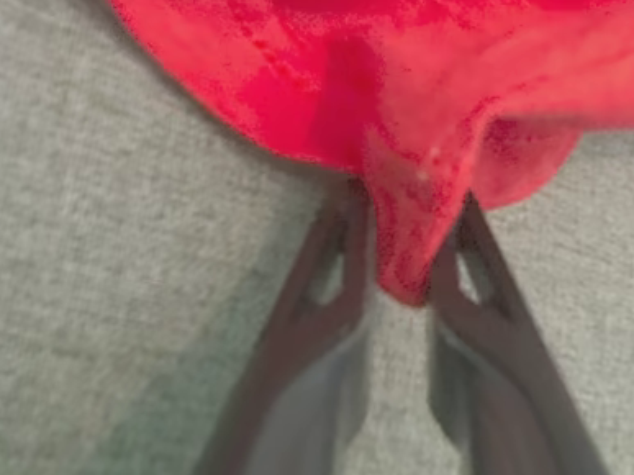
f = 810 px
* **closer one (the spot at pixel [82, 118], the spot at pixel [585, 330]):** The spot at pixel [82, 118]
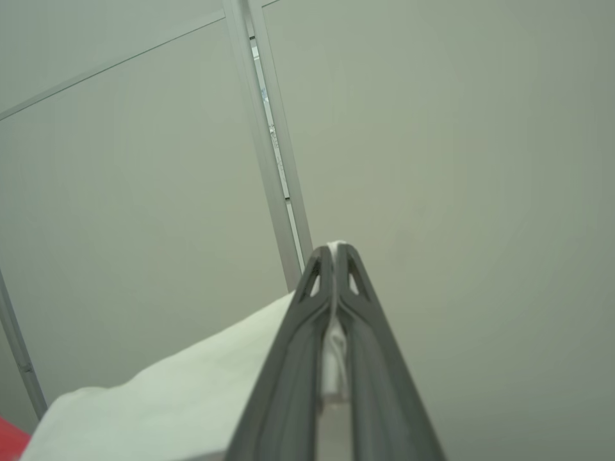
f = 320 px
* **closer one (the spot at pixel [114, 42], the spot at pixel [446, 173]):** The spot at pixel [446, 173]
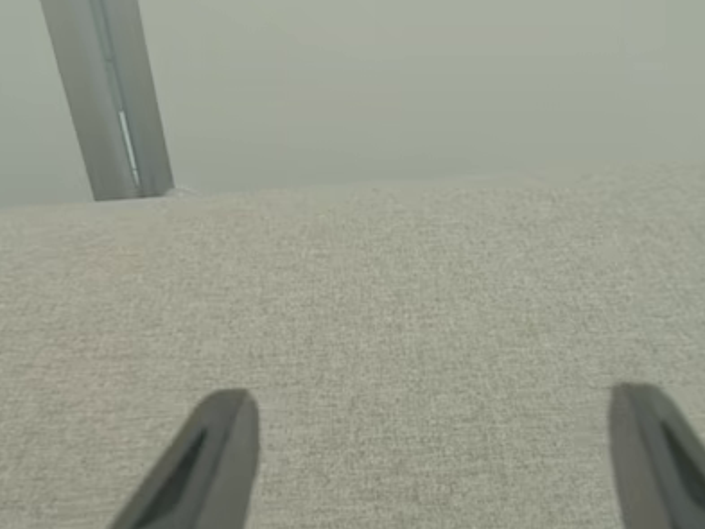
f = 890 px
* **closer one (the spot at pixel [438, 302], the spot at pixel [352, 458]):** The spot at pixel [352, 458]
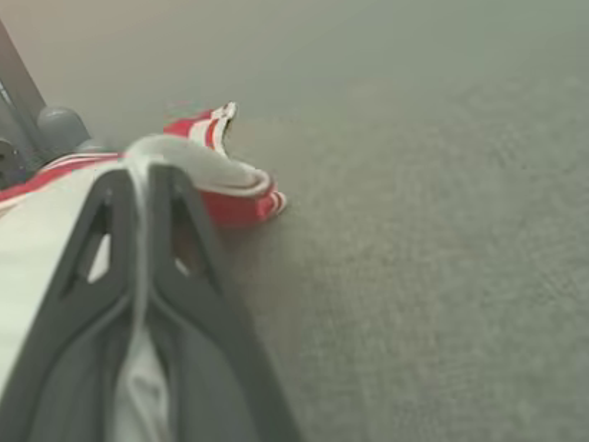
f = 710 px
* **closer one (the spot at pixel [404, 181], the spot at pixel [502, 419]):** The spot at pixel [502, 419]
